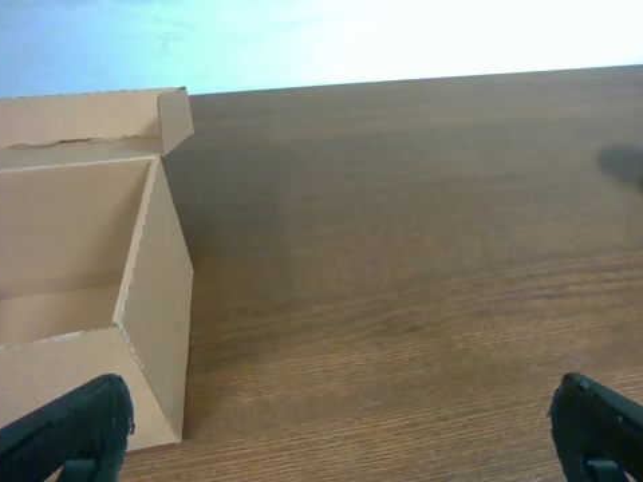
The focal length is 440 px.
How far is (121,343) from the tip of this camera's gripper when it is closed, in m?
0.119

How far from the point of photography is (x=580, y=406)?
3.22 inches

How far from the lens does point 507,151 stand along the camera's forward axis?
0.460 metres

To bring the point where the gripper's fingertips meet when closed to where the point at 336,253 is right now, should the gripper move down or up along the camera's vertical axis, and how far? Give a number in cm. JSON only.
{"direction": "up", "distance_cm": 2.4}

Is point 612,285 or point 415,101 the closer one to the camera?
point 612,285

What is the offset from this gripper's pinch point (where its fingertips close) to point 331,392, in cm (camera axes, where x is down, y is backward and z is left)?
(5.6, -16.3, -0.2)

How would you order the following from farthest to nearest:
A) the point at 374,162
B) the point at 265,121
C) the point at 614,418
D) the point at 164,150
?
the point at 265,121 → the point at 374,162 → the point at 164,150 → the point at 614,418

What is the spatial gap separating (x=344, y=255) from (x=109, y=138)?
229 millimetres

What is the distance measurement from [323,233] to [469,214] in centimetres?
13.2

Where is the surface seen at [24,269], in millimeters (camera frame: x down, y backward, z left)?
(20, -307, 203)

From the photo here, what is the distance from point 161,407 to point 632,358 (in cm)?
28.3

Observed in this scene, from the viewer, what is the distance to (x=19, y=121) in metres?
0.375

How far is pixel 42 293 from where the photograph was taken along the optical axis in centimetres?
32.3

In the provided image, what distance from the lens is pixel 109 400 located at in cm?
9.0

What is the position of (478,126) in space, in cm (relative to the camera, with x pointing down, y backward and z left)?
(-13.5, -50.3, -18.6)

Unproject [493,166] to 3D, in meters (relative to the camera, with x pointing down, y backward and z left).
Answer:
(-0.076, -0.438, -0.177)

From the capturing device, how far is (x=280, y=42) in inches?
21.98

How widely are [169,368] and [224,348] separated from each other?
53mm

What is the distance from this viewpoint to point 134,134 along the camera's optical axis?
1.268ft

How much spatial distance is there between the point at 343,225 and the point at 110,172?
18.2cm

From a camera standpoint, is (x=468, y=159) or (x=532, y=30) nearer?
(x=468, y=159)

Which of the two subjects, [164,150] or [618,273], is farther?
[618,273]

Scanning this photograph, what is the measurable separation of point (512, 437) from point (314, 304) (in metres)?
0.148

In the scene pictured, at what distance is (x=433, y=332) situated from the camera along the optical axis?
0.943ft

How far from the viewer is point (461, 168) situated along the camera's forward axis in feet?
1.433

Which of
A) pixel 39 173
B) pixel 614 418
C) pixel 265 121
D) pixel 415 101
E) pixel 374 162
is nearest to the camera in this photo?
pixel 614 418

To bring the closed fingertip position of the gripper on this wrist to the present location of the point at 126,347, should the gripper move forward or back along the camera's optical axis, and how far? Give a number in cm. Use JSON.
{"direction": "forward", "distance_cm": 8.6}
